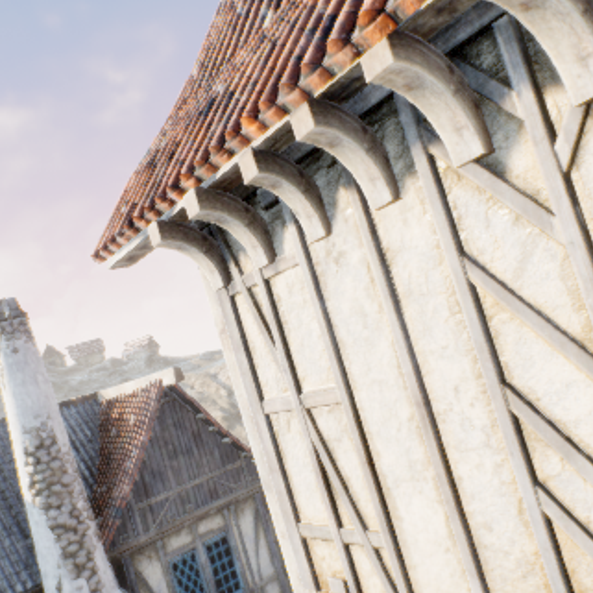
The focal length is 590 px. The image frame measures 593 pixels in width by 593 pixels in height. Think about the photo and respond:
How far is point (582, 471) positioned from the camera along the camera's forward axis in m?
2.64

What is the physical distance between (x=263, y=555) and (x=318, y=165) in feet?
37.4

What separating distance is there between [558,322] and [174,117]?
147 inches

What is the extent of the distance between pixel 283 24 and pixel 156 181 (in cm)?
136

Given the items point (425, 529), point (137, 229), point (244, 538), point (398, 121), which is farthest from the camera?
point (244, 538)

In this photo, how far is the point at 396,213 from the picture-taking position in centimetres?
315

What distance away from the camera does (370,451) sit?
3562mm

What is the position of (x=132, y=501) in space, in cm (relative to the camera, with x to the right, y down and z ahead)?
(-319, 396, 1081)

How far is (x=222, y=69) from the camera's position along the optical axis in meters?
4.72

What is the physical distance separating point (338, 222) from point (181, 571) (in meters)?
10.2

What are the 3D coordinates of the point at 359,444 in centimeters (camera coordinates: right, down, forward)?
(35, 89, 357)

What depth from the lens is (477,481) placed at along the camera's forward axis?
3.06 metres

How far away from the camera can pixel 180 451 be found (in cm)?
1187

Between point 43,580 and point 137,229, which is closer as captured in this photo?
point 137,229

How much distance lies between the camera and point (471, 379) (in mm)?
2988

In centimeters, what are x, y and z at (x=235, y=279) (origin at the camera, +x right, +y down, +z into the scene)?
(-46, -11, 421)

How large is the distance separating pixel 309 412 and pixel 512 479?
1.35 meters

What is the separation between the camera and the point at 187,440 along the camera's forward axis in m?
12.1

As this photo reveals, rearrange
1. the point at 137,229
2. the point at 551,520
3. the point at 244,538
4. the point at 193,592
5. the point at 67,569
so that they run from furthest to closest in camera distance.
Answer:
the point at 244,538, the point at 193,592, the point at 67,569, the point at 137,229, the point at 551,520

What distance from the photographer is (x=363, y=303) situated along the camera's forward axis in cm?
342

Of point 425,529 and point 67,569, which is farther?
point 67,569

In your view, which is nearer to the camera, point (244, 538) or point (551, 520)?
point (551, 520)

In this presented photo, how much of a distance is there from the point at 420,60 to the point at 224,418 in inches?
1993
